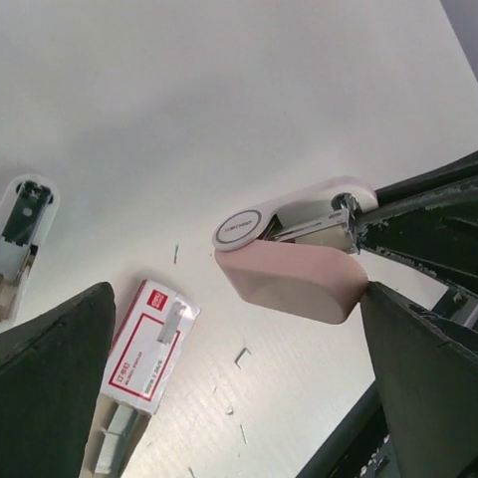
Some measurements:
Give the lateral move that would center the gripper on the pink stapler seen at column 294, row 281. 0.8 inches to the right
